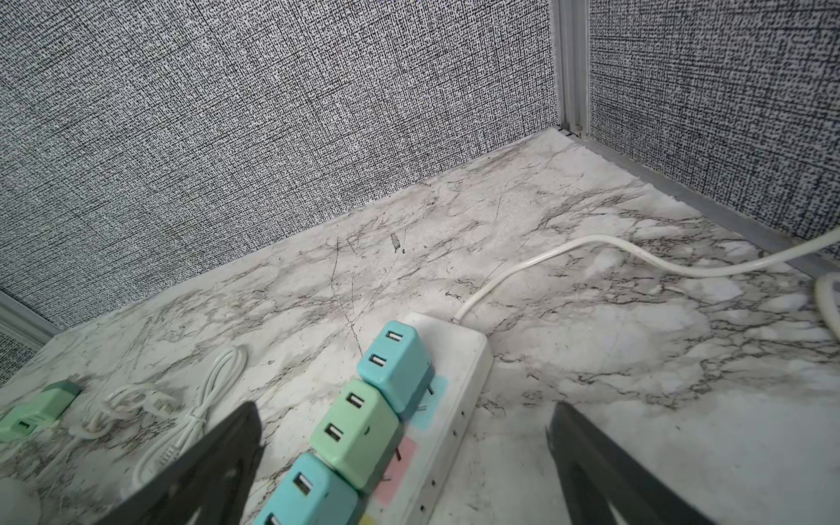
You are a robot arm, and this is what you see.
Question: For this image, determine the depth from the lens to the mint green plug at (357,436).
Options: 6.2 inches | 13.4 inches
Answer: 6.2 inches

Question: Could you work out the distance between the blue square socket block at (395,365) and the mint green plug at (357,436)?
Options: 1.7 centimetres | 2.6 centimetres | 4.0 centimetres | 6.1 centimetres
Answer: 4.0 centimetres

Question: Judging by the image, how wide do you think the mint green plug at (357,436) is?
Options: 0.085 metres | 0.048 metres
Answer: 0.048 metres

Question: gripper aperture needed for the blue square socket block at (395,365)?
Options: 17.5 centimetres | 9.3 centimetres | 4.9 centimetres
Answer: 4.9 centimetres

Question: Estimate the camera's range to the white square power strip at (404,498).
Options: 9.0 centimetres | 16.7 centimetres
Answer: 16.7 centimetres

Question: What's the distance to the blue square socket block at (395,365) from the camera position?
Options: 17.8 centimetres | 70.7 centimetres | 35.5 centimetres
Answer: 17.8 centimetres

